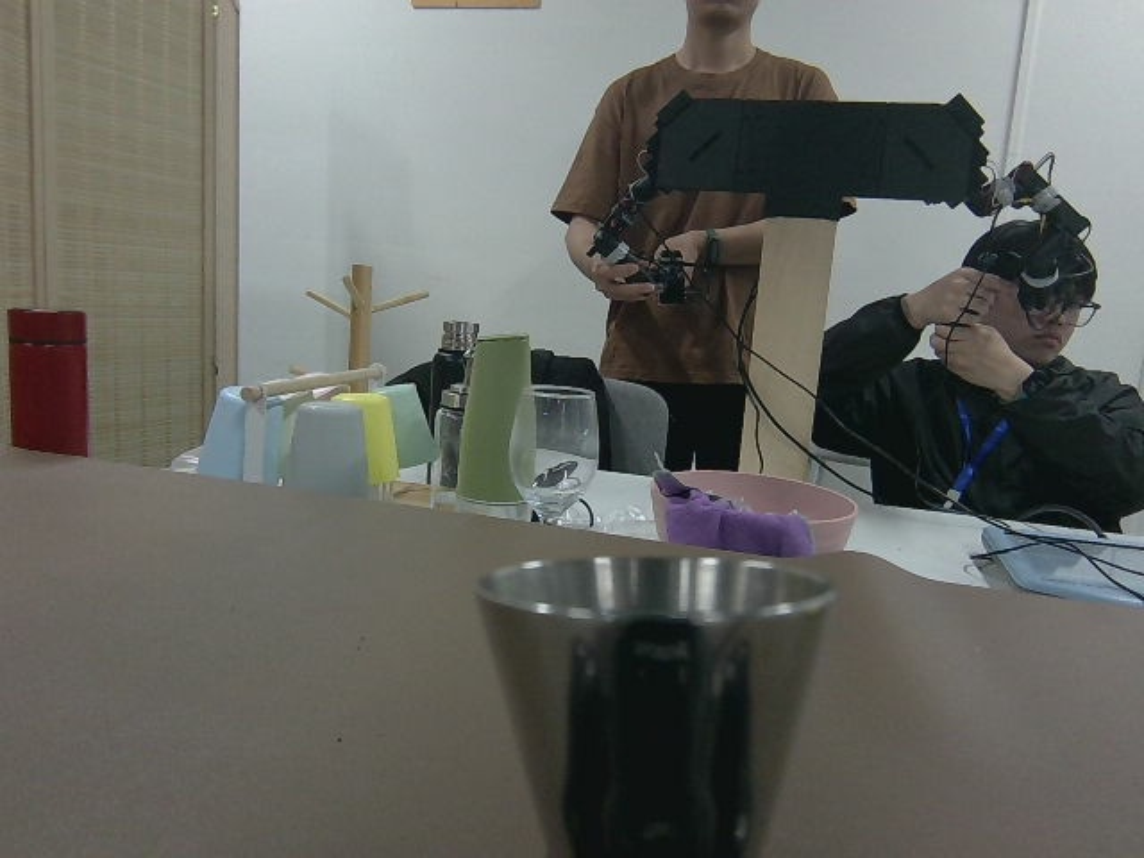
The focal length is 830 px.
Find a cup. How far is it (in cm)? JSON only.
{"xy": [653, 671], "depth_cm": 17.5}
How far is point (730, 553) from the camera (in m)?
0.581
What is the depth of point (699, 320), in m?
1.568
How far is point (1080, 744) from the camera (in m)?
0.352
